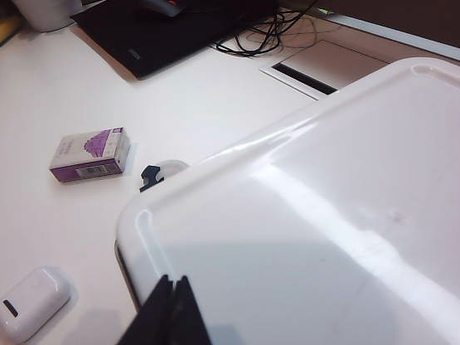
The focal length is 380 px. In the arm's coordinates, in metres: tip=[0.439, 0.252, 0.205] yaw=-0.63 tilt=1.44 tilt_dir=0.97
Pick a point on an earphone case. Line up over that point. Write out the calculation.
Earphone case: at (31, 303)
Going straight down, the gripper lands: below the picture
Error right in the picture ≈ -0.160 m
Error up in the picture ≈ 0.094 m
Picture right, in the arm's axes = (cos(yaw), sin(yaw)) = (cos(-0.63), sin(-0.63)) = (0.808, -0.589)
Picture up, in the arm's axes = (-sin(yaw), cos(yaw)) = (0.589, 0.808)
Move = error right · picture right + error up · picture up = -0.160 · (0.808, -0.589) + 0.094 · (0.589, 0.808) = (-0.074, 0.170) m
New position = tip + move = (0.439, 0.252) + (-0.074, 0.170) = (0.365, 0.422) m
Length of the move = √((-0.074)² + 0.170²) = 0.185 m
Lined up already (within 0.02 m)? 0.185 ≥ 0.02, so no
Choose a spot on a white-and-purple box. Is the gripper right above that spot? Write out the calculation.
White-and-purple box: at (89, 154)
Going straight down, the gripper lands: below the picture
Error right in the picture ≈ -0.157 m
Error up in the picture ≈ 0.256 m
Picture right, in the arm's axes = (cos(yaw), sin(yaw)) = (cos(-0.63), sin(-0.63)) = (0.808, -0.589)
Picture up, in the arm's axes = (-sin(yaw), cos(yaw)) = (0.589, 0.808)
Move = error right · picture right + error up · picture up = -0.157 · (0.808, -0.589) + 0.256 · (0.589, 0.808) = (0.024, 0.299) m
New position = tip + move = (0.439, 0.252) + (0.024, 0.299) = (0.463, 0.551) m
Length of the move = √(0.024² + 0.299²) = 0.300 m
Lined up (within 0.02 m)? 0.300 ≥ 0.02, so no
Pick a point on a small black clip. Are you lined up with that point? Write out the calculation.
Small black clip: at (147, 174)
Going straight down, the gripper lands: below the picture
Error right in the picture ≈ -0.088 m
Error up in the picture ≈ 0.221 m
Picture right, in the arm's axes = (cos(yaw), sin(yaw)) = (cos(-0.63), sin(-0.63)) = (0.808, -0.589)
Picture up, in the arm's axes = (-sin(yaw), cos(yaw)) = (0.589, 0.808)
Move = error right · picture right + error up · picture up = -0.088 · (0.808, -0.589) + 0.221 · (0.589, 0.808) = (0.059, 0.230) m
New position = tip + move = (0.439, 0.252) + (0.059, 0.230) = (0.498, 0.482) m
Length of the move = √(0.059² + 0.230²) = 0.237 m
Lined up (within 0.02 m)? 0.237 ≥ 0.02, so no
